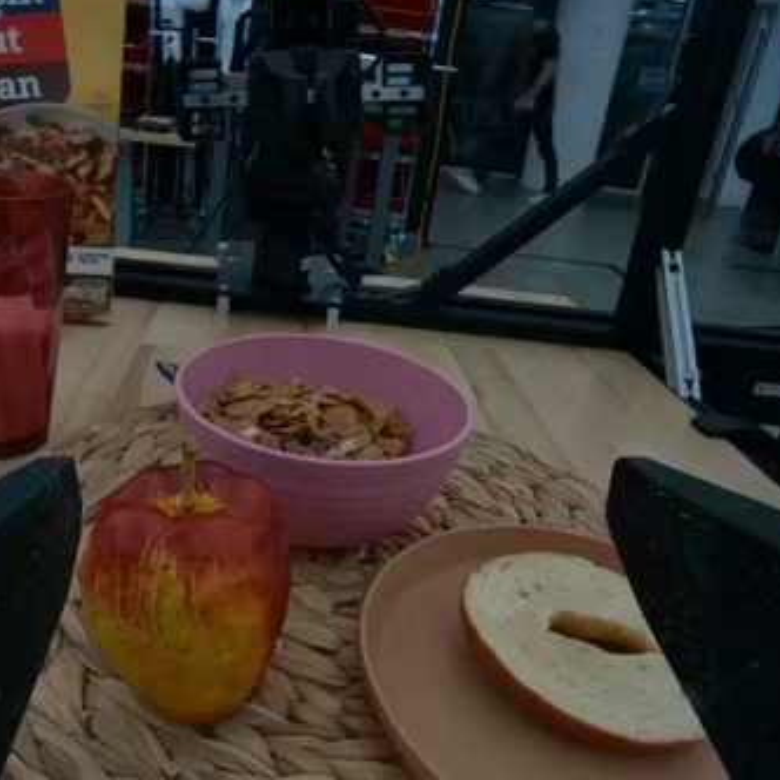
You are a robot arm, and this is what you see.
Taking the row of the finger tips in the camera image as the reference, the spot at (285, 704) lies below it.
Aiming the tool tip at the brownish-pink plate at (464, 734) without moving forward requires 5.4 cm to the right and 17.4 cm down.
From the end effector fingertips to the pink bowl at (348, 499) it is 22.7 cm.
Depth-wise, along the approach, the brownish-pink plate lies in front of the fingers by 12.5 cm.
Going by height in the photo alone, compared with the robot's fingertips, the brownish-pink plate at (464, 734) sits lower.
